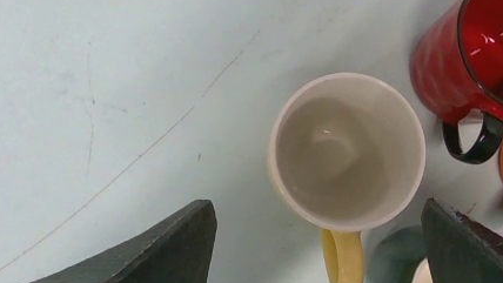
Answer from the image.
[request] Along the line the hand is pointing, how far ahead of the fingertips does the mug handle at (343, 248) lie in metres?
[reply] Looks like 0.031 m.
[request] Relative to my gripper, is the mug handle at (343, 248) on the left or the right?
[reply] Pretty sure it's right.
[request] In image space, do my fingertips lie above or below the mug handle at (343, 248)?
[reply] In the picture, the fingertips are above the mug handle at (343, 248).
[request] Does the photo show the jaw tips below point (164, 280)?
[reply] No.
